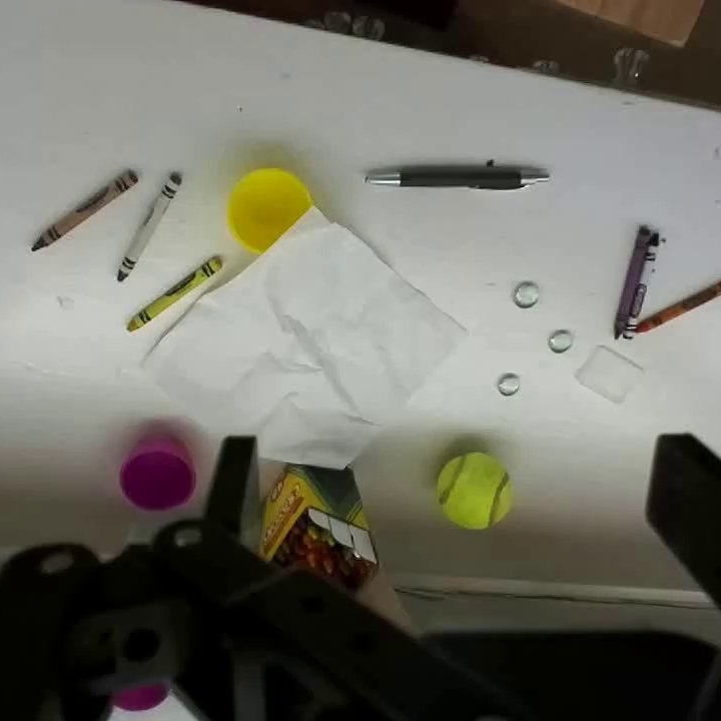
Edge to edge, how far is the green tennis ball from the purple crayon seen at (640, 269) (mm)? 143
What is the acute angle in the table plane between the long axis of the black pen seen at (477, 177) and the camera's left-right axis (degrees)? 2
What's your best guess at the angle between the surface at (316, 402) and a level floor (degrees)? 11
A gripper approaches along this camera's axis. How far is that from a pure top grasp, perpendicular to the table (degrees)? 27
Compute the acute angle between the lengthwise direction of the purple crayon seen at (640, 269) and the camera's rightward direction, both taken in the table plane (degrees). 84
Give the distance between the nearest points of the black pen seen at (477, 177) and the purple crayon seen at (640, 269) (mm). 92
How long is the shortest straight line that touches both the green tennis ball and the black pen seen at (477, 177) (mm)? 224
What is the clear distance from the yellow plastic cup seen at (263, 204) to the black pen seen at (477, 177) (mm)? 48
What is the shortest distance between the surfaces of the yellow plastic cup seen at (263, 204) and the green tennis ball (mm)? 248
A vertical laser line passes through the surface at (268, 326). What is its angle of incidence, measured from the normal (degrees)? 12
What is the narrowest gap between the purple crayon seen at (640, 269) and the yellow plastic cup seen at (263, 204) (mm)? 264
